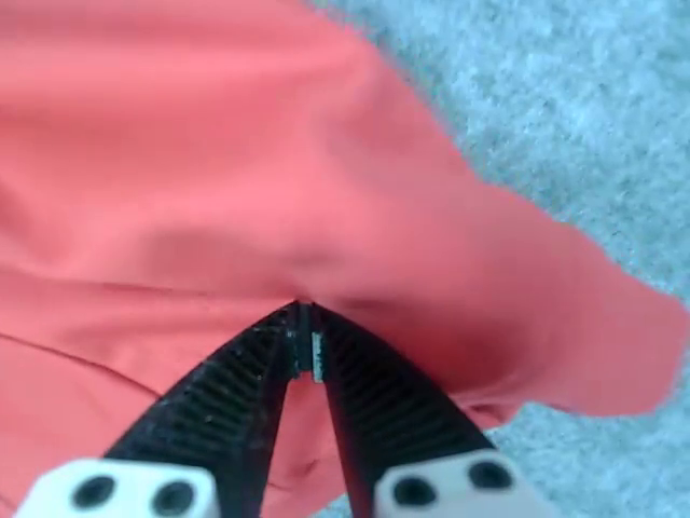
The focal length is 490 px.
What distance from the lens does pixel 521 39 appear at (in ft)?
0.348

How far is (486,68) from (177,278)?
92 millimetres

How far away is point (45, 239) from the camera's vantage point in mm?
127

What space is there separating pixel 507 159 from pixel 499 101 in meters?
0.013

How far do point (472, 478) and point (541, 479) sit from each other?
0.094 m

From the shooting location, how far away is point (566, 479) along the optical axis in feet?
0.503

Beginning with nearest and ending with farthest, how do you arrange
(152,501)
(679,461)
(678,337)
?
(152,501)
(678,337)
(679,461)

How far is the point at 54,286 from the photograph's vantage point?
13.2 cm

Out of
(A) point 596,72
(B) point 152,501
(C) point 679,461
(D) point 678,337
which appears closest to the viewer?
(B) point 152,501

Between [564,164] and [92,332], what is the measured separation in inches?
5.18

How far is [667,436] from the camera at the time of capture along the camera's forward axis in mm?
146

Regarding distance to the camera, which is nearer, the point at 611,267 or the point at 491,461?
the point at 491,461

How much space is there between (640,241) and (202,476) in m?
0.114

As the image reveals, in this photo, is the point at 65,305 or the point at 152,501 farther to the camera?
the point at 65,305

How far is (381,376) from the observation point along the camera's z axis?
0.339 feet

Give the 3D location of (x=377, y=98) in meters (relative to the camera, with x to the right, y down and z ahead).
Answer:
(0.009, -0.034, 0.110)

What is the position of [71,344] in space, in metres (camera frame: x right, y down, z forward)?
(-0.076, 0.026, 0.140)

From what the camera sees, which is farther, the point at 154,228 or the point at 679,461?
the point at 679,461

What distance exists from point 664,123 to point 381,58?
0.218 ft

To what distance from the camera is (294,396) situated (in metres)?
0.137

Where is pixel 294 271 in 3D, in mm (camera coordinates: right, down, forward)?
(-11, 5, 127)

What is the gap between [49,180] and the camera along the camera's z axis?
12.1 centimetres

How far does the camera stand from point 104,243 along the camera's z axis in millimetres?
126
